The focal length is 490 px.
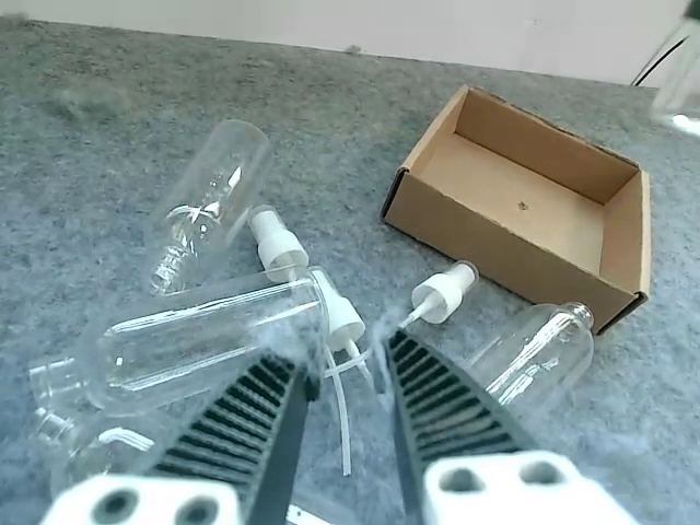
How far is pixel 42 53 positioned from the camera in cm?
34.8

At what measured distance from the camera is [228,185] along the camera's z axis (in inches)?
12.03

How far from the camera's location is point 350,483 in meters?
0.203

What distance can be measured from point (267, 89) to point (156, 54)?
0.289ft

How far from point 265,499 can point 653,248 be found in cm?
38.7

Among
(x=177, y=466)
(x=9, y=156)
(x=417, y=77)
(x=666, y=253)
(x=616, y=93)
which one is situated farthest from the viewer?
(x=616, y=93)

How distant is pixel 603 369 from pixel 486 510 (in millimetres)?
246

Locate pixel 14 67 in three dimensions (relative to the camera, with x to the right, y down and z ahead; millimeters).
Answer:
(-225, -130, 330)

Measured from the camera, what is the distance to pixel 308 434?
212 millimetres

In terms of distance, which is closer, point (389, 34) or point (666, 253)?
point (666, 253)

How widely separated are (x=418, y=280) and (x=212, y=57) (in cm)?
25.8

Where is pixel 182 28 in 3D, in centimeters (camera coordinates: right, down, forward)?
(-13.9, -19.2, 41.1)

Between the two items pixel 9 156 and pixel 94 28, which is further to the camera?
pixel 94 28

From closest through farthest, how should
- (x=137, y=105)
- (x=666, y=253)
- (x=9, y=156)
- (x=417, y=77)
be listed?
(x=9, y=156) < (x=137, y=105) < (x=666, y=253) < (x=417, y=77)

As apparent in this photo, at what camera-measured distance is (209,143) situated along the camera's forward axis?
32.8cm

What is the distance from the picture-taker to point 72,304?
0.739 ft

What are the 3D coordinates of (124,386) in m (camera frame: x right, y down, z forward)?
(-0.094, 0.052, 0.206)

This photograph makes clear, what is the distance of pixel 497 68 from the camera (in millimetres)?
539

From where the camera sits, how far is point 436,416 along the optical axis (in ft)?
0.314

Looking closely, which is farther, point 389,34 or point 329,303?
point 389,34

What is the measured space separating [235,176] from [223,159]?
0.018m

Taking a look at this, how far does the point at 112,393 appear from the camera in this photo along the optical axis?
0.203m

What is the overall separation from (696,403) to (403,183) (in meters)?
0.210
